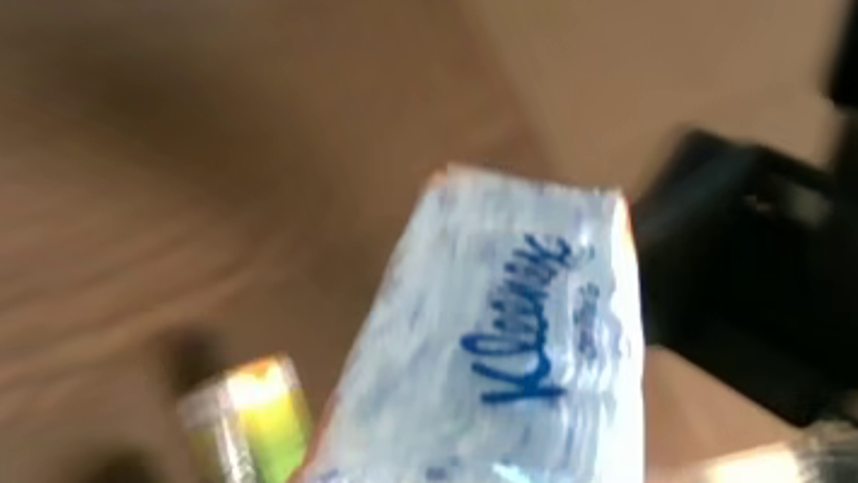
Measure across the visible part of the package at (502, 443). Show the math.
Actual span ≈ 2.6 cm
Edge pixels: (320, 443), (644, 443)
Apparent span = 644 - 320 = 324 px
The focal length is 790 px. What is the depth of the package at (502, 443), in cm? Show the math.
Depth = focal length · actual span / apparent span = 790 · 2.6 / 324 = 6.3 cm
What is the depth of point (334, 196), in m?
0.633
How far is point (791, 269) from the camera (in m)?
0.222
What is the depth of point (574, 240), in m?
0.081
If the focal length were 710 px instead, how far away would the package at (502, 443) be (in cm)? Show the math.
Depth = focal length · actual span / apparent span = 710 · 2.6 / 324 = 5.7 cm
